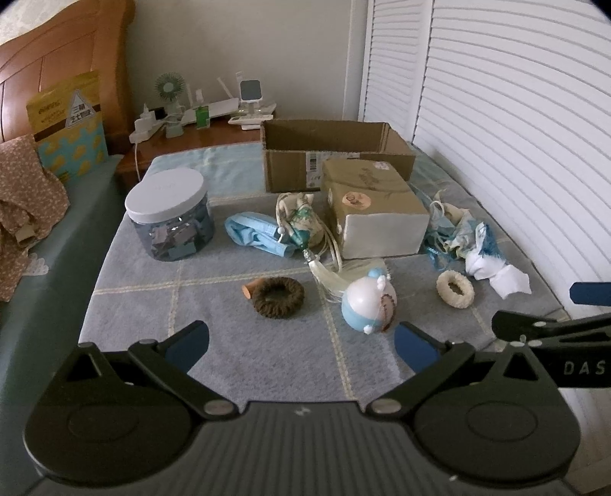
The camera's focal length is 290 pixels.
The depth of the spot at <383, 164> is 35.7 cm.
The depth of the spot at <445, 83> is 44.4 cm.
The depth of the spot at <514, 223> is 35.1 cm.
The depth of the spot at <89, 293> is 53.3 cm.
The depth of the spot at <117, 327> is 23.6 cm.
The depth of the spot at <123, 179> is 65.8 cm.
